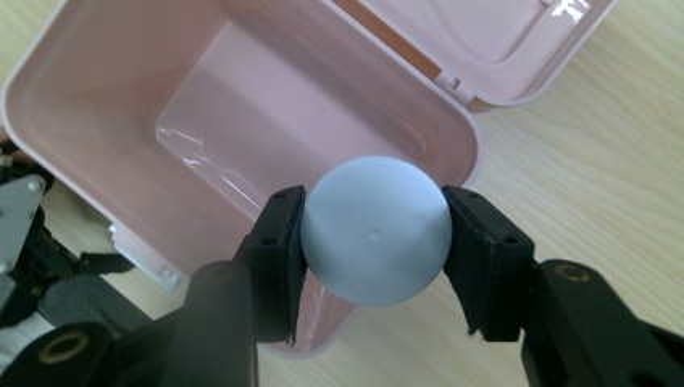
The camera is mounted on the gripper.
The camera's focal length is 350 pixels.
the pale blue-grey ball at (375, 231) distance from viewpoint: 4 inches.
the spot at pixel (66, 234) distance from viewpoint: 13 inches.
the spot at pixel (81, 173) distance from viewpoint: 8 inches.
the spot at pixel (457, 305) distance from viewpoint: 12 inches.
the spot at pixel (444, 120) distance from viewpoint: 8 inches.
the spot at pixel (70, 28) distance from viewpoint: 7 inches.
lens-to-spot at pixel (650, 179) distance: 11 inches.
